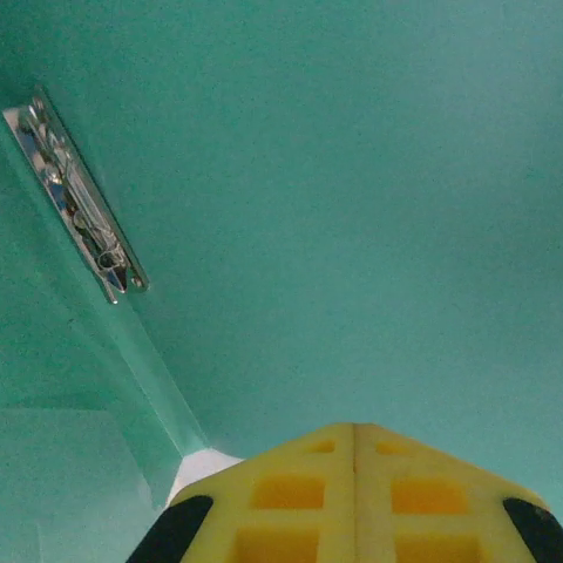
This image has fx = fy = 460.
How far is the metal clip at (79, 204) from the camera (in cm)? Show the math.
Physical span ~ 9.3 cm
Opposite edges: (25, 106), (127, 290)
Span in pixels = sqrt((127 - 25)**2 + (290 - 106)**2) = 210 px
Distance = focal length * physical span / span in pixels = 460 * 9.3 / 210 = 20.4 cm
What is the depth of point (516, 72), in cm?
8.9
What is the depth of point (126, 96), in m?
0.163
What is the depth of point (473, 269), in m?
0.114
